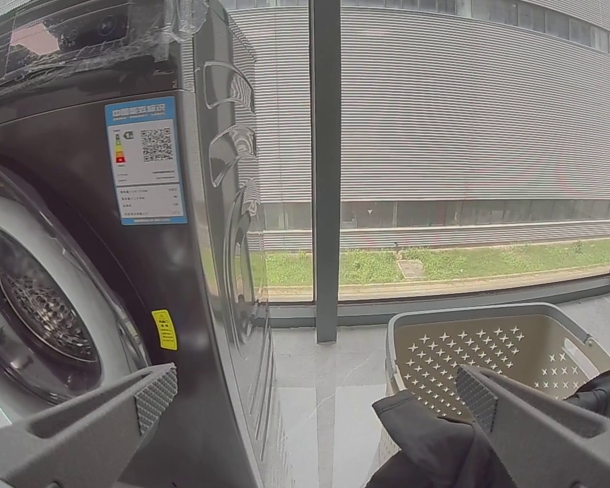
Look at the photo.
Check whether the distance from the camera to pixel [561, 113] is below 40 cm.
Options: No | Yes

No

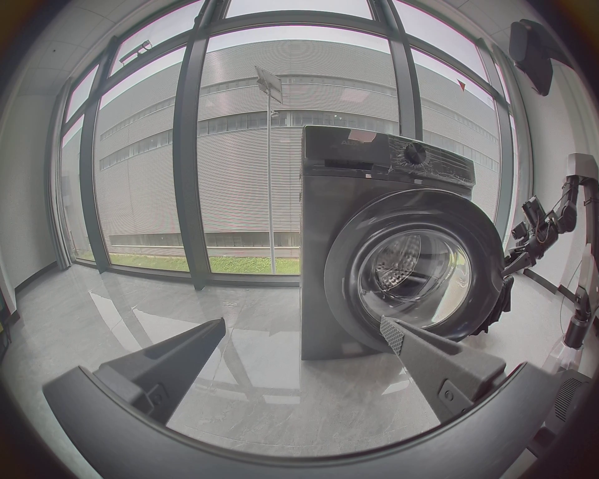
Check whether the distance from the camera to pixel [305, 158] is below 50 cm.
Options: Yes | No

Yes

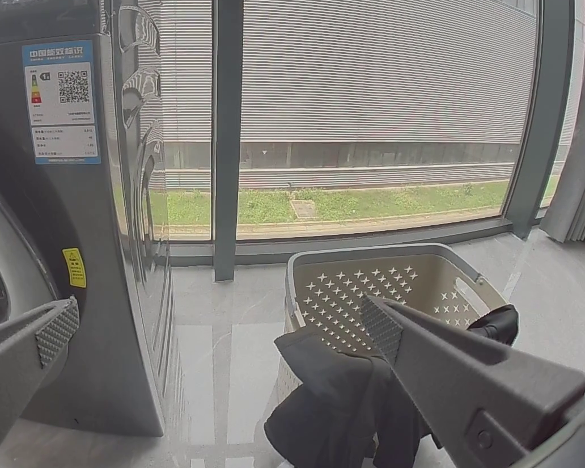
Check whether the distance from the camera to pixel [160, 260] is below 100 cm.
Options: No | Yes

Yes

